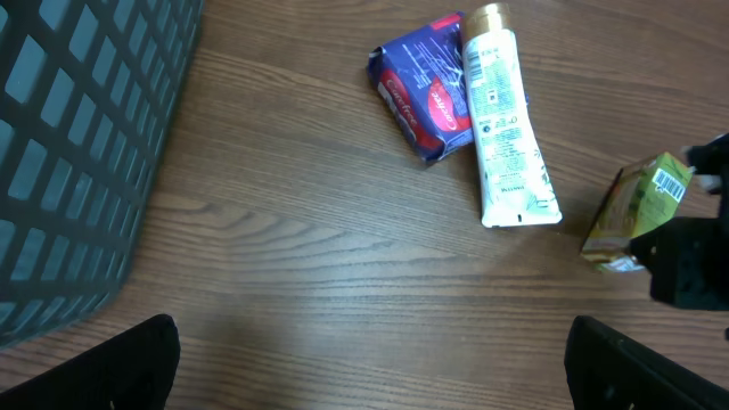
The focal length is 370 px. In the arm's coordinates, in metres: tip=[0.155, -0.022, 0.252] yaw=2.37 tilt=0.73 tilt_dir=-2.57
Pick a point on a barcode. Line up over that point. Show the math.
Barcode: at (666, 182)
Spot straight below the gripper: (309, 309)
Error right in the image ≈ 0.328 m
Error up in the image ≈ 0.119 m
Image right, in the arm's axes = (cos(yaw), sin(yaw)) = (cos(2.37), sin(2.37)) = (-0.717, 0.697)
Image up, in the arm's axes = (-sin(yaw), cos(yaw)) = (-0.697, -0.717)
Move = error right × image right + error up × image up = 0.328 × (-0.717, 0.697) + 0.119 × (-0.697, -0.717) = (-0.318, 0.143) m
Goal = tip + move = (0.155, -0.022) + (-0.318, 0.143) = (-0.163, 0.121) m
Distance to move = √((-0.318)² + 0.143²) = 0.349 m
Lined up before moving (within 0.02 m)? 0.349 ≥ 0.02, so no
